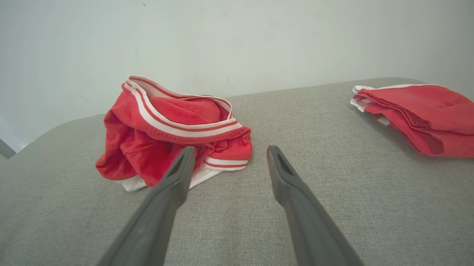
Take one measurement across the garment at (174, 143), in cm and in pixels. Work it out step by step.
Real size ≈ 16.7 cm
Edges: (105, 125), (246, 163)
Apparent size = √((246 − 105)² + (163 − 125)²) = 146 px
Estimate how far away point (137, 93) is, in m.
0.19
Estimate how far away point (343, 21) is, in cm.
46.5
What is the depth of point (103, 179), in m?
0.28
